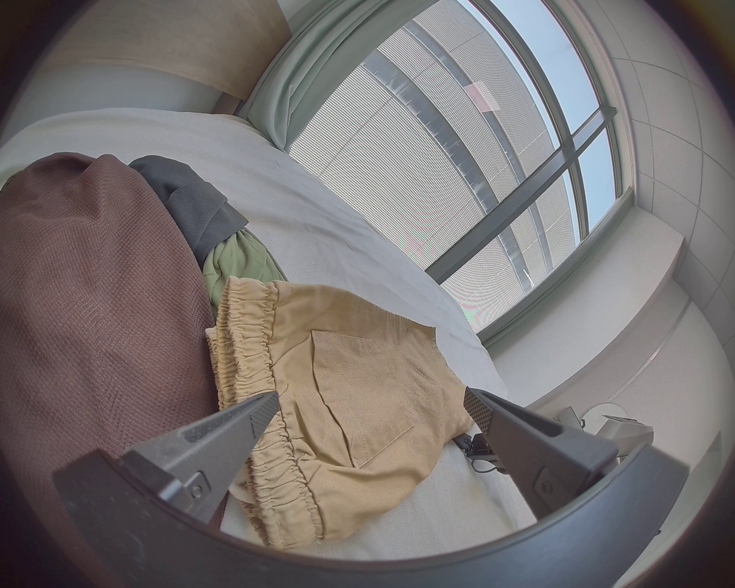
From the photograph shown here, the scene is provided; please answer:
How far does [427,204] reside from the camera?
46.80 inches

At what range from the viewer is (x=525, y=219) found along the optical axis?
4.051 feet

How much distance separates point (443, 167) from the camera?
104.5 cm

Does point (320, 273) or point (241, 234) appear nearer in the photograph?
point (241, 234)

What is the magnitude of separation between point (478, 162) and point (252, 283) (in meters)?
1.507

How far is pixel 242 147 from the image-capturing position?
41.3 cm

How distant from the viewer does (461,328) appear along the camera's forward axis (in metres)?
0.978

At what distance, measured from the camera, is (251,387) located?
0.324ft

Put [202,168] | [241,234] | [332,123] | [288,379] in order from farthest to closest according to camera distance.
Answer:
1. [332,123]
2. [202,168]
3. [241,234]
4. [288,379]

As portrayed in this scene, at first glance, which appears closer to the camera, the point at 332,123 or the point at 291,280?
the point at 291,280

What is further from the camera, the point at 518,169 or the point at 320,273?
the point at 518,169

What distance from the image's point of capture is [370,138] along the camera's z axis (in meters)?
0.887

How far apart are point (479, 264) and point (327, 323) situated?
1.581 m

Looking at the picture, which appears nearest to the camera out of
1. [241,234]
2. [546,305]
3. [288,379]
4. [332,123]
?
[288,379]

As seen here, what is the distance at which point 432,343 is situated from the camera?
46.8cm

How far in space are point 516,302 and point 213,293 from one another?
2280 millimetres

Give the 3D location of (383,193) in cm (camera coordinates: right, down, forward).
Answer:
(9.2, -60.7, 110.7)

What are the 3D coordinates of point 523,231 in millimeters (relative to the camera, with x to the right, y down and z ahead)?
(1250, -516, 1295)

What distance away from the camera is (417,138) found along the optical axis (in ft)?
3.003

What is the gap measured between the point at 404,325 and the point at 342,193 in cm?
97.2

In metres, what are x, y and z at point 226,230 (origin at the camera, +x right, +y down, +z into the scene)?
(-0.134, -0.062, 0.159)

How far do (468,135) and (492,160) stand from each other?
0.846 ft

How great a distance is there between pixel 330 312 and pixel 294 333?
0.050 metres
